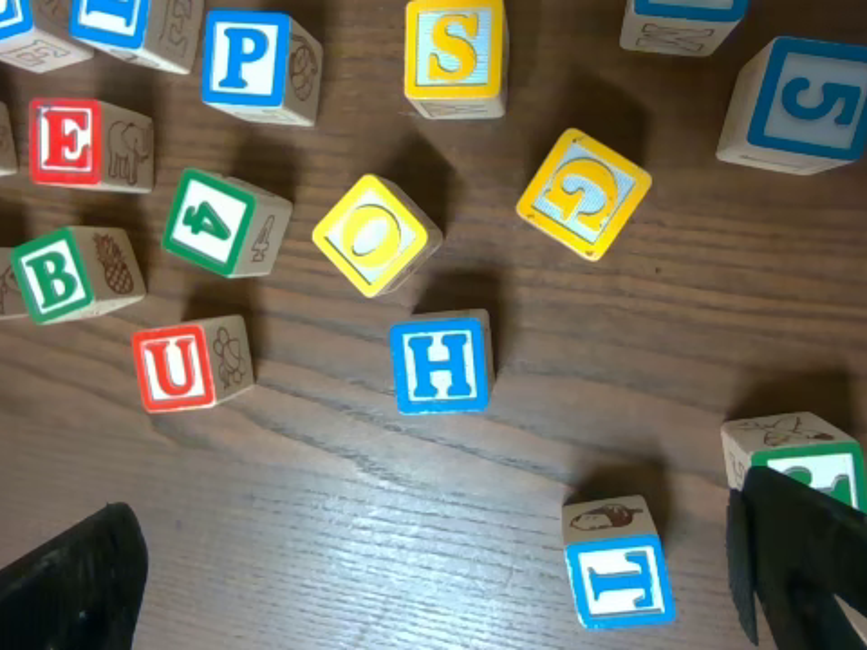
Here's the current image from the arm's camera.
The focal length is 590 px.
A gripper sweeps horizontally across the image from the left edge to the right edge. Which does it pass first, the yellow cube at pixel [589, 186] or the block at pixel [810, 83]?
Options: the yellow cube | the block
the yellow cube

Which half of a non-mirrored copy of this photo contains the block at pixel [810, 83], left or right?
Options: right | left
right

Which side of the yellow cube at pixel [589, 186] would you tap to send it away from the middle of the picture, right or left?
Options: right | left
left

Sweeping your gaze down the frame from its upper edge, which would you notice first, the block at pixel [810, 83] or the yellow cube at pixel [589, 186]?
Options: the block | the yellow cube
the block

